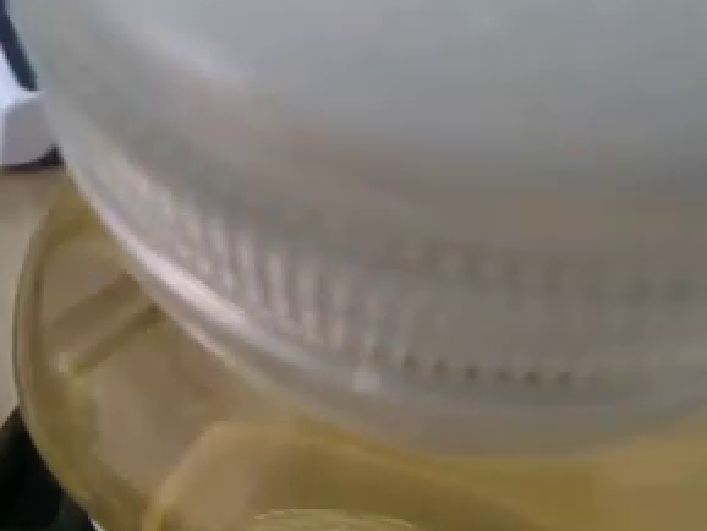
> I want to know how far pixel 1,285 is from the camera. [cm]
The camera is 41.7 cm from pixel 1,285.
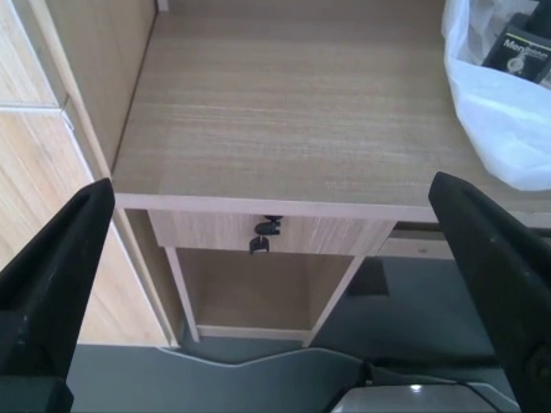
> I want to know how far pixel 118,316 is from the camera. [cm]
The camera is 76.9 cm from pixel 118,316.
